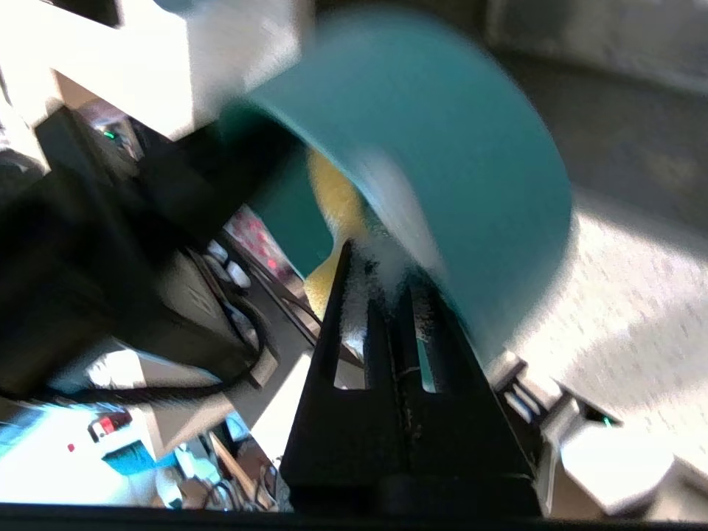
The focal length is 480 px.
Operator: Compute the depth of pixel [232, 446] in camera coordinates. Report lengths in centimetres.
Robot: It's roughly 186.8 cm from the lens.
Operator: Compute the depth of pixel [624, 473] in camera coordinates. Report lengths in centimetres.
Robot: It's roughly 99.6 cm from the lens.
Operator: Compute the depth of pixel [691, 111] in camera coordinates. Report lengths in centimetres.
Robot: It's roughly 31.8 cm from the lens.
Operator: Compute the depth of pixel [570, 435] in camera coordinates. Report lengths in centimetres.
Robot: It's roughly 106.0 cm from the lens.
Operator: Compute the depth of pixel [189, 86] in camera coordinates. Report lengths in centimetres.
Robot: It's roughly 43.9 cm from the lens.
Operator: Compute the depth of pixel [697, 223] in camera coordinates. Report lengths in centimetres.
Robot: It's roughly 22.3 cm from the lens.
